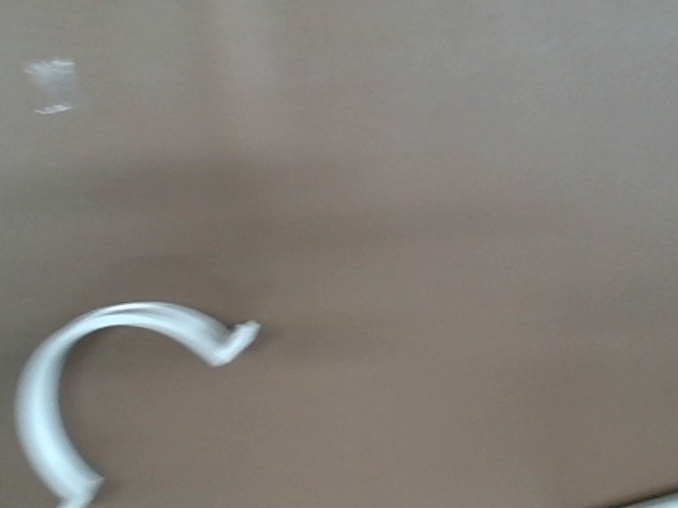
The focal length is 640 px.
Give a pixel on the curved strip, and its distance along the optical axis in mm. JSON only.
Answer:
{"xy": [40, 401], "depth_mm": 425}

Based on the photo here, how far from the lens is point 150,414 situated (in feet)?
1.447

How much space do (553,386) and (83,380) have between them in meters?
0.325

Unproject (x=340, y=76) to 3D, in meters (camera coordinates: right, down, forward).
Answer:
(0.001, -0.104, 0.388)

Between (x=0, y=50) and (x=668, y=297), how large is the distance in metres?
0.444

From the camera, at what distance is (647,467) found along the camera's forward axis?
0.447m

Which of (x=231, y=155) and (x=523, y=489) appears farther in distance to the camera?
(x=523, y=489)

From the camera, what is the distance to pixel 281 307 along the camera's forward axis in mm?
422

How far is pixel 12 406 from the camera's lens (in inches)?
17.34

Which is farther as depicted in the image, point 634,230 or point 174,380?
point 174,380

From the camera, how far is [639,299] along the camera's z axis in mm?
418

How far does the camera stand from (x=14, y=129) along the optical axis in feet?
1.299

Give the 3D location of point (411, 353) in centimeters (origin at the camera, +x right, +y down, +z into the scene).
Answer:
(4.9, 6.8, 42.9)

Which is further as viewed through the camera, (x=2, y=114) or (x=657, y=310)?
(x=657, y=310)

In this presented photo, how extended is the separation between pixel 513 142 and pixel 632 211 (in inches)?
3.46

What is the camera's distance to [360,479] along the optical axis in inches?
17.78

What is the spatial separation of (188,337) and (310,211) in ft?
0.370

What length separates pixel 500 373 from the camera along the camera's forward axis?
1.416 ft
